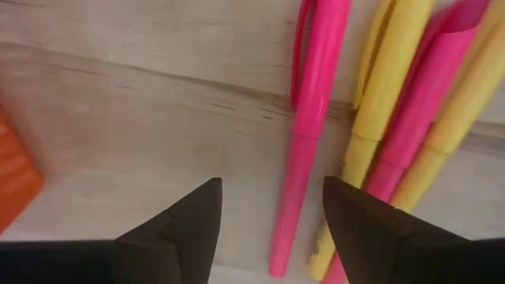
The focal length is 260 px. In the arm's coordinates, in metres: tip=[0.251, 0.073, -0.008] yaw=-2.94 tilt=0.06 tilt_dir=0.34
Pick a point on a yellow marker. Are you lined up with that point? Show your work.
Yellow marker: pixel (484, 73)
Going straight down, the gripper lands at: (276, 181)
Error right in the image: about 0.069 m
Error up in the image: about 0.047 m
Image right, in the arm's axes = (cos(yaw), sin(yaw)) = (cos(-2.94), sin(-2.94)) = (-0.980, -0.200)
Image up, in the arm's axes = (-sin(yaw), cos(yaw)) = (0.200, -0.980)
Move = error right * image right + error up * image up = 0.069 * (-0.980, -0.200) + 0.047 * (0.200, -0.980) = (-0.058, -0.060) m
New position = tip + move = (0.251, 0.073) + (-0.058, -0.060) = (0.193, 0.013) m
Distance to move = sqrt((-0.058)^2 + (-0.060)^2) = 0.083 m
Lined up (within 0.02 m)? 0.083 >= 0.02, so no
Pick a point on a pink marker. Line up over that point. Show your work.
Pink marker: pixel (451, 30)
Going straight down, the gripper lands at: (276, 181)
Error right in the image: about 0.055 m
Error up in the image: about 0.061 m
Image right, in the arm's axes = (cos(yaw), sin(yaw)) = (cos(-2.94), sin(-2.94)) = (-0.980, -0.200)
Image up, in the arm's axes = (-sin(yaw), cos(yaw)) = (0.200, -0.980)
Move = error right * image right + error up * image up = 0.055 * (-0.980, -0.200) + 0.061 * (0.200, -0.980) = (-0.042, -0.071) m
New position = tip + move = (0.251, 0.073) + (-0.042, -0.071) = (0.209, 0.002) m
Distance to move = sqrt((-0.042)^2 + (-0.071)^2) = 0.082 m
Lined up to begin with (within 0.02 m)? 0.082 >= 0.02, so no
